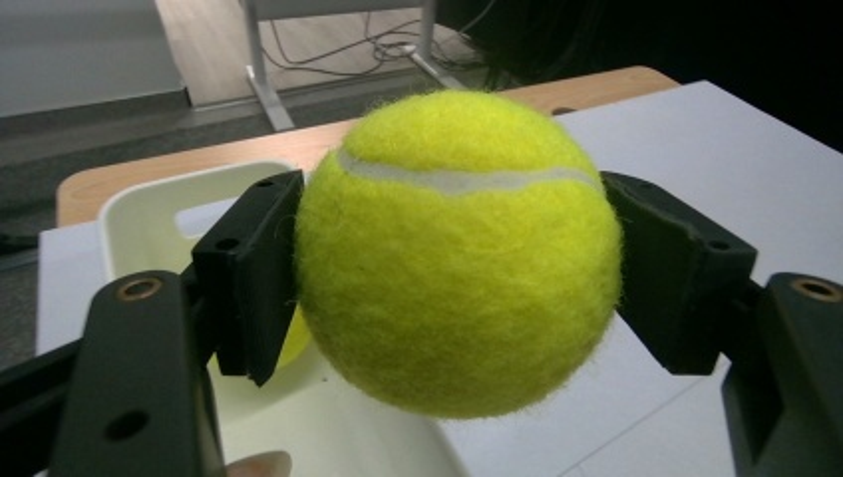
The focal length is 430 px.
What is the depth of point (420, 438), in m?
0.176
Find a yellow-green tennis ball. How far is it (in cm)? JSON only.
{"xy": [458, 229], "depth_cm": 6.0}
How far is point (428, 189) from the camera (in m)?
0.062
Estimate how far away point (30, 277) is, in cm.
104.4
